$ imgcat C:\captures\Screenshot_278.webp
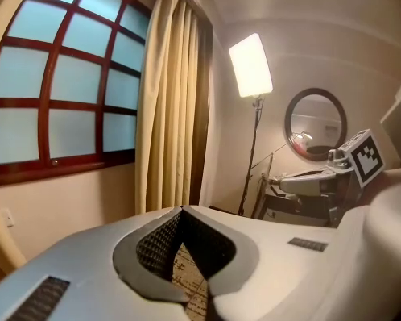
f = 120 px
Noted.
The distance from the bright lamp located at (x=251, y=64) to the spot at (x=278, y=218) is 167.0 cm.
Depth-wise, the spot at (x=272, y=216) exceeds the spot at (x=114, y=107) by 86.3 cm.
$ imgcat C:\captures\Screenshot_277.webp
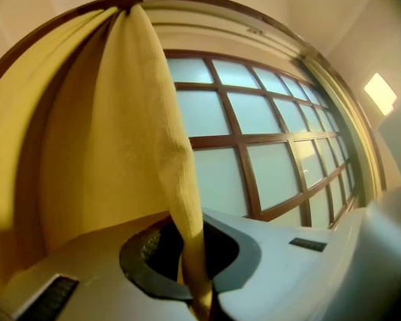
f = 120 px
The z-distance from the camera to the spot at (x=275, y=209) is 36.6 cm.
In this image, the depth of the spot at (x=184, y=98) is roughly 40.3 cm.
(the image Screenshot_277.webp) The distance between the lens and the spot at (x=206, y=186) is 33.6 cm.
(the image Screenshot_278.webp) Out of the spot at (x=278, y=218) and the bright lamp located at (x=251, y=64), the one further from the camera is the spot at (x=278, y=218).
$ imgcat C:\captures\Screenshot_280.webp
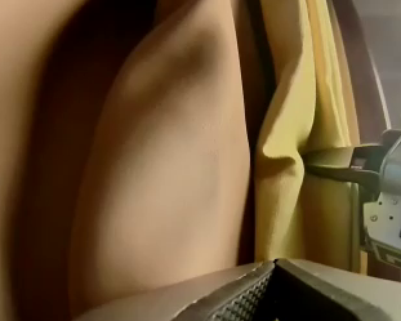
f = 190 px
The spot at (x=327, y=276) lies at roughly 6.8 cm from the camera.
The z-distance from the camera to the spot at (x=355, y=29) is 33.5 cm.
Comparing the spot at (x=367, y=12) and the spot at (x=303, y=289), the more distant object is the spot at (x=367, y=12).
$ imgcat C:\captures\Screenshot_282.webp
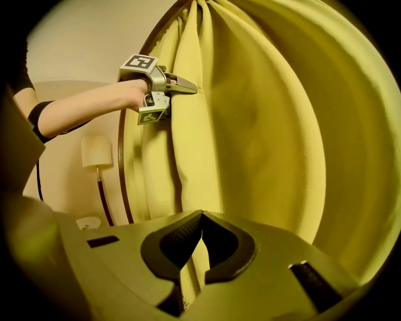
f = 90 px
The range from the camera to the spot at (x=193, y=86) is 21.7 cm.
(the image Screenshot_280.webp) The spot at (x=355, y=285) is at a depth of 5.4 cm.
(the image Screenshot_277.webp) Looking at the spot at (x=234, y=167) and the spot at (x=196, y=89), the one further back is the spot at (x=196, y=89).
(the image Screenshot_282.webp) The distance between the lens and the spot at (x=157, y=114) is 17.9 cm.
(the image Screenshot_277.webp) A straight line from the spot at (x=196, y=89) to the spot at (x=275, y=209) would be 54.6 cm long.
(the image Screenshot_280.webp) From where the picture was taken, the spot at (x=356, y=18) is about 34.2 cm away.
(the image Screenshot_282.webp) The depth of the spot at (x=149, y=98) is 15.5 cm.
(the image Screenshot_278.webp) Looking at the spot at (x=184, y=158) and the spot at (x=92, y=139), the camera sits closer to the spot at (x=92, y=139).
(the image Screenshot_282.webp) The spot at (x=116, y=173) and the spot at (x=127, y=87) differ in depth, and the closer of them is the spot at (x=127, y=87).
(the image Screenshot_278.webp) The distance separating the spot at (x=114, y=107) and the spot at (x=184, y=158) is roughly 61.8 cm.
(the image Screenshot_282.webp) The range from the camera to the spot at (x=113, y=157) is 112.2 cm.
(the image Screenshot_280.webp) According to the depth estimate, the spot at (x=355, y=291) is 5.0 cm from the camera.
